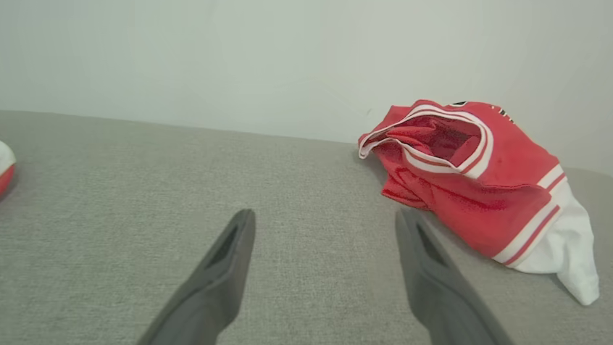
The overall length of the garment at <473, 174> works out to 23.8 cm.
